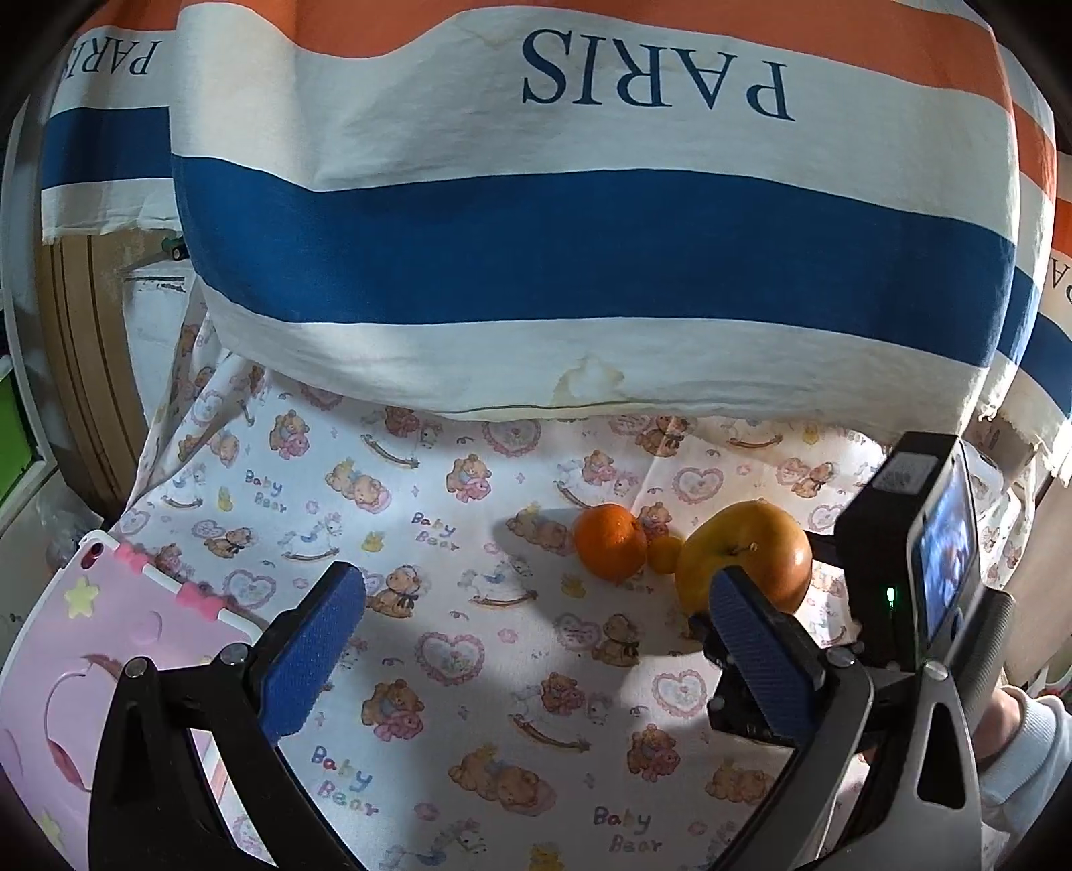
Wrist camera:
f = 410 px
With the camera at the origin and axes x right, y up, z backward, what are the coordinates of the apple in millimetres? (124, -50, -200)
